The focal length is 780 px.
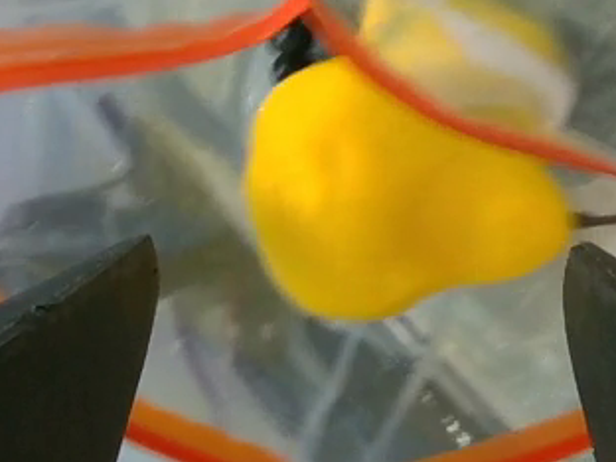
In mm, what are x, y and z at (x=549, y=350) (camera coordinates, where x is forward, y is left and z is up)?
(334, -105, -52)

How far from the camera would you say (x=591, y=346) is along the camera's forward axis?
0.125 metres

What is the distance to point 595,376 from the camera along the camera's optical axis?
0.402 ft

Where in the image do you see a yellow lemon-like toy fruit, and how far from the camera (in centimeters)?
(387,196), 21.8 centimeters

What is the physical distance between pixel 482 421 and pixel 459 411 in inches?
0.57

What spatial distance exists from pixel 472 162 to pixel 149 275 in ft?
0.344

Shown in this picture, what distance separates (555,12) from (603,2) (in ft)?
0.069

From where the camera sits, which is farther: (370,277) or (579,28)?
(579,28)

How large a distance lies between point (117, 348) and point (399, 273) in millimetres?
107

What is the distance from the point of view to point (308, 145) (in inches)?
8.70

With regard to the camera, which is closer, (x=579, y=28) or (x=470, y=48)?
(x=470, y=48)

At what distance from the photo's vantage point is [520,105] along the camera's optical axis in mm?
241

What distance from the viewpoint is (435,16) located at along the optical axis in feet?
0.812

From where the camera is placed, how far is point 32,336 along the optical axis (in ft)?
0.341

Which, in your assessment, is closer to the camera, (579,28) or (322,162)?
(322,162)

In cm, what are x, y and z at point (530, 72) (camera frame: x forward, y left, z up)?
(24.3, -7.2, 5.1)

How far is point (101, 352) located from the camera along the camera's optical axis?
0.418 ft

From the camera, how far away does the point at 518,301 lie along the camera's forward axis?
0.341 metres
